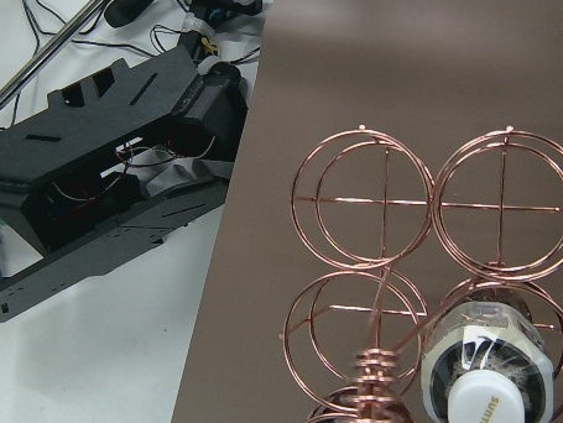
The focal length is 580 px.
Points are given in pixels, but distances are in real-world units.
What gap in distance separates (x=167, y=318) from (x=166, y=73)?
1.009 ft

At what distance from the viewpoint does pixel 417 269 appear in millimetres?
549

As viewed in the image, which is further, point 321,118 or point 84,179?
point 84,179

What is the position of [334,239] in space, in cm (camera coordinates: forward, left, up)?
(58.0, -5.4, -2.8)

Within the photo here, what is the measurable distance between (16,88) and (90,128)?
0.804ft

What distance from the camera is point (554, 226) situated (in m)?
0.51

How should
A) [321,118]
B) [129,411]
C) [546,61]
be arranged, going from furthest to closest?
1. [129,411]
2. [321,118]
3. [546,61]

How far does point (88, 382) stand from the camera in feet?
2.56

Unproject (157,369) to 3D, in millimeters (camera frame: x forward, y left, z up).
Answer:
(746, 156, -200)

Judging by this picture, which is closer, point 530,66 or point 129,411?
point 530,66

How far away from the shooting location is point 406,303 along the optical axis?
1.764ft

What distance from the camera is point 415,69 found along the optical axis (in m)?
0.56

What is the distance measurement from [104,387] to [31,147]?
1.086 ft

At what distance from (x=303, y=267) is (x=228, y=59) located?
0.31 m

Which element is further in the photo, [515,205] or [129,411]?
[129,411]

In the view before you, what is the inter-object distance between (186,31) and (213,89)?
139 millimetres

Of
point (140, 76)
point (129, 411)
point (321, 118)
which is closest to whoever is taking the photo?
point (321, 118)

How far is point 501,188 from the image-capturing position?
522 millimetres

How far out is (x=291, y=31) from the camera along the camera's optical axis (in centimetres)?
60.8

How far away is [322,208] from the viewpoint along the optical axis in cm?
58.6

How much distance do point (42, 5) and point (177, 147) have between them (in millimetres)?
355

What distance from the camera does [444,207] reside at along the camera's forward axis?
21.28 inches

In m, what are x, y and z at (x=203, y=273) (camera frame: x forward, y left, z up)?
(0.734, 0.098, -0.078)
